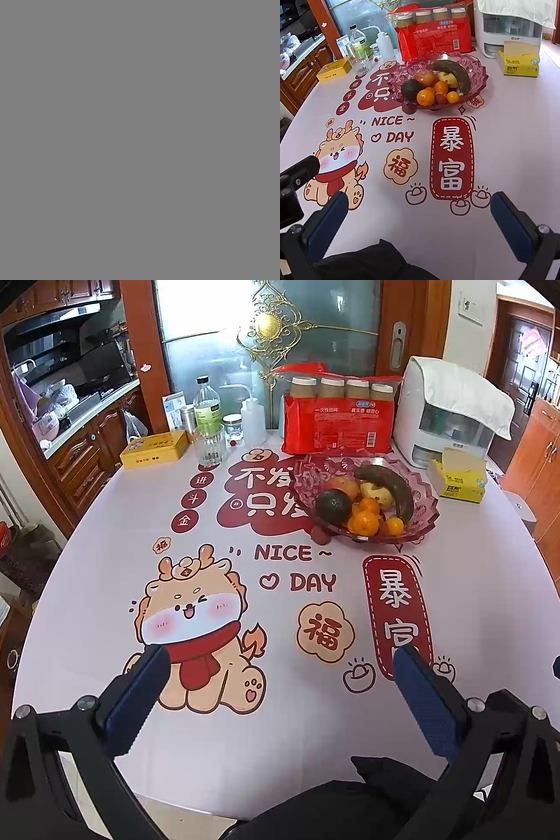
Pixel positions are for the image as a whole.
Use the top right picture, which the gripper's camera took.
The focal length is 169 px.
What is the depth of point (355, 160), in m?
0.411
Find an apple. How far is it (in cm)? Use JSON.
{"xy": [425, 77], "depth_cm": 45.0}
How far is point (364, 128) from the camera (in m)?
0.467
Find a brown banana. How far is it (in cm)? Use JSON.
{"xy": [456, 74], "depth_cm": 40.8}
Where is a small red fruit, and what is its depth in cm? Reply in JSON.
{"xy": [440, 99], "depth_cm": 38.5}
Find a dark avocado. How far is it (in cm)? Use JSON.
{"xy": [411, 88], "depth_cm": 39.7}
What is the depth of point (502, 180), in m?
0.314
